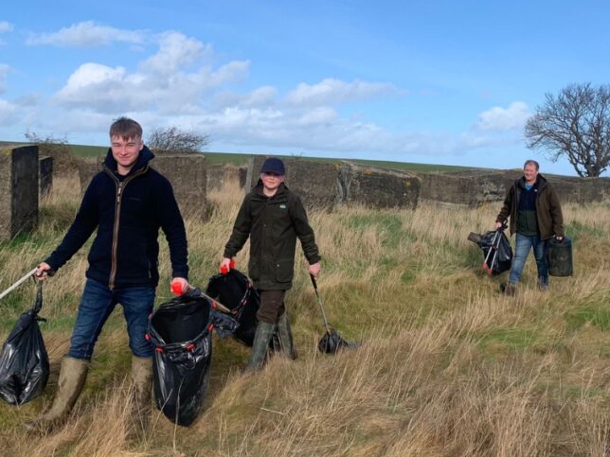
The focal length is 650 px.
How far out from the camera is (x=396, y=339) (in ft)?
17.9

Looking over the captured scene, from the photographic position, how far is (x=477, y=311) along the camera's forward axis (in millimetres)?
6353

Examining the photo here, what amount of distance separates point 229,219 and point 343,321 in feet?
12.5

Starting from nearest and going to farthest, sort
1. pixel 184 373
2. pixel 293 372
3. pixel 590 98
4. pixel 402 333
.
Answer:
pixel 184 373 → pixel 293 372 → pixel 402 333 → pixel 590 98

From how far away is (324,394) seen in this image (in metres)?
4.21

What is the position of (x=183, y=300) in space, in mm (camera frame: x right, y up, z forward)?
(-762, -451, 4046)

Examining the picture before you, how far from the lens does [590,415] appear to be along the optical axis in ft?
12.6

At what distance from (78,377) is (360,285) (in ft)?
14.0

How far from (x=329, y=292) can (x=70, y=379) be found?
372 cm

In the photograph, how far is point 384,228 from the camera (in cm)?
1079

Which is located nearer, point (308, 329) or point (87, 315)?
point (87, 315)

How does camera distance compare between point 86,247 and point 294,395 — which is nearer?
point 294,395

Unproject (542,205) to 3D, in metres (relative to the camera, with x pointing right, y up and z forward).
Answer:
(2.83, 0.27, 7.79)

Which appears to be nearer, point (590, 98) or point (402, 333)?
point (402, 333)

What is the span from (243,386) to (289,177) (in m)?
8.15

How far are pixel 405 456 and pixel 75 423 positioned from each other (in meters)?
1.89

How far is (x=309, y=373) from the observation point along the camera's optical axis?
4.43 metres

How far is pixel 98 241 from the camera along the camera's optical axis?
151 inches

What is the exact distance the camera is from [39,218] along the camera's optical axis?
897 cm

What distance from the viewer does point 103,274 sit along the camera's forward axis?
3.84 metres

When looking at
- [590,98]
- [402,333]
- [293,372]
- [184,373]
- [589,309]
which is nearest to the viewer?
[184,373]

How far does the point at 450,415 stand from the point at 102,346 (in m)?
2.74

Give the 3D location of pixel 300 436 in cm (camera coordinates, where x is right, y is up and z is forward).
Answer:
(-2, -116, 360)
